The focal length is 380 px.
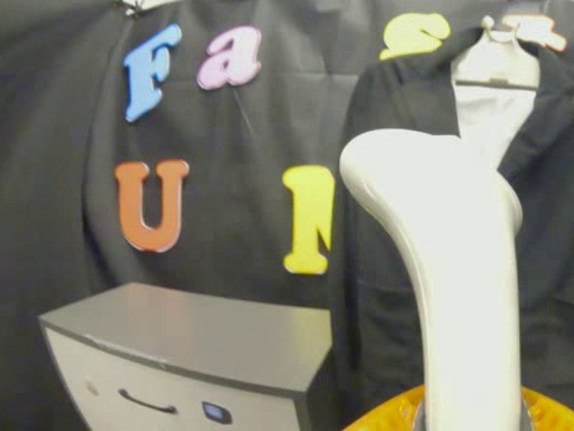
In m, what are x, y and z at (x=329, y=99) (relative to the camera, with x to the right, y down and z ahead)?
(0.087, -0.344, 0.967)

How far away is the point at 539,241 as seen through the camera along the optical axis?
397 mm

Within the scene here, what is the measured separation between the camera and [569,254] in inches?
14.82

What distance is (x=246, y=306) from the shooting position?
76.2 cm

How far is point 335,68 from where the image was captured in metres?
0.96

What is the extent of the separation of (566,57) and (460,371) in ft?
3.64

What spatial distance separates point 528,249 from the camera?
403 mm

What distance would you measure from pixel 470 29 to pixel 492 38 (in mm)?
43

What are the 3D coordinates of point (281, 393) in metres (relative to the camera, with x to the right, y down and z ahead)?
(-0.028, 0.229, 0.408)

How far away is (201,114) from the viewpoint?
1.08 meters

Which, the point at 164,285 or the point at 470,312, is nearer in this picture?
the point at 470,312

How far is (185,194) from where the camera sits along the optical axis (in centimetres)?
109.1

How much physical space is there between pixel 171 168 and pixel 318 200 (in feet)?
1.57

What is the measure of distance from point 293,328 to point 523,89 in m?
0.55

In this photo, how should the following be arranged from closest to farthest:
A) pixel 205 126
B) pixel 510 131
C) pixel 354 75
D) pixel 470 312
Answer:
pixel 470 312 < pixel 510 131 < pixel 354 75 < pixel 205 126

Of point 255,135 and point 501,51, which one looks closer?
point 501,51

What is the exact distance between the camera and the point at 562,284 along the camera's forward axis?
37.7cm

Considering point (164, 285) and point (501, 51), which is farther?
point (164, 285)

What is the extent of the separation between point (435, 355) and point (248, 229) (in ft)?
3.07

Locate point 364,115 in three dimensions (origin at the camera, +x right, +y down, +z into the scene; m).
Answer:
(0.101, -0.162, 0.524)

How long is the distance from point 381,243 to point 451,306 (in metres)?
0.37

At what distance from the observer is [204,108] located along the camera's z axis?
1.07 metres

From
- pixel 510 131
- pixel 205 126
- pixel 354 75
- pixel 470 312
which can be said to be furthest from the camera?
pixel 205 126
